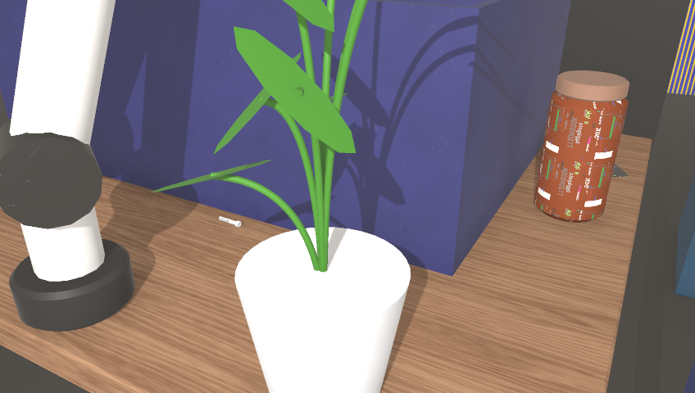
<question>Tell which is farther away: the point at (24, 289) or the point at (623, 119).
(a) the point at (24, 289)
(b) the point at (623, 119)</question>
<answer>(b)</answer>
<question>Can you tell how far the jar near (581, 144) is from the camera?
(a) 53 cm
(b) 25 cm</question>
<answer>(a)</answer>
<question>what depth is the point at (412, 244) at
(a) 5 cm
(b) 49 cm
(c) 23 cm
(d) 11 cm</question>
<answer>(b)</answer>
